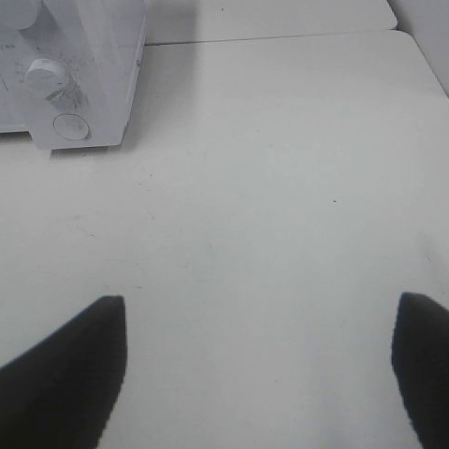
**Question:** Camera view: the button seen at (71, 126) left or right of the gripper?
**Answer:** Left

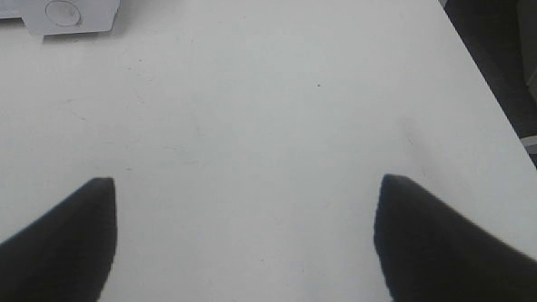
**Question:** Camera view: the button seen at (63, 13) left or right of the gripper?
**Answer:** Left

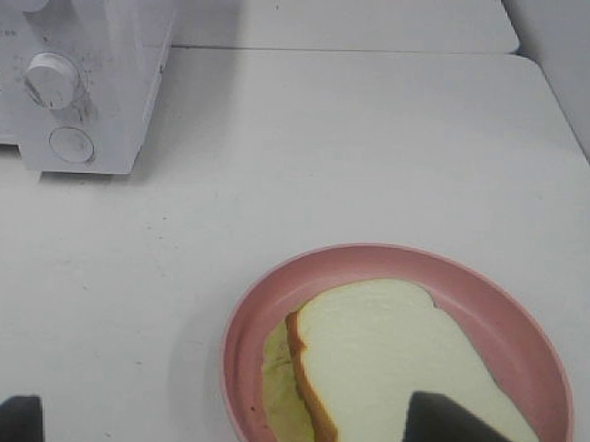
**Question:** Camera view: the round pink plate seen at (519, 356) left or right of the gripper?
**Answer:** Right

